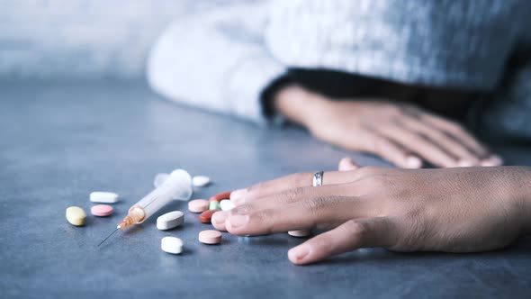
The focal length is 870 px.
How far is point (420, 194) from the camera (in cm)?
51.0
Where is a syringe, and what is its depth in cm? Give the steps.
Location: (157, 199)
Edges: (98, 244), (191, 176)
Size in the image = √((191 - 98)² + (244 - 176)²) = 115 px
Real size ≈ 7.6 cm
Distance from the camera = focal length · real size / size in the image = 870 · 7.6 / 115 = 57.5 cm
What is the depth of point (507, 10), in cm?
75.4
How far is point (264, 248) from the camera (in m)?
0.512
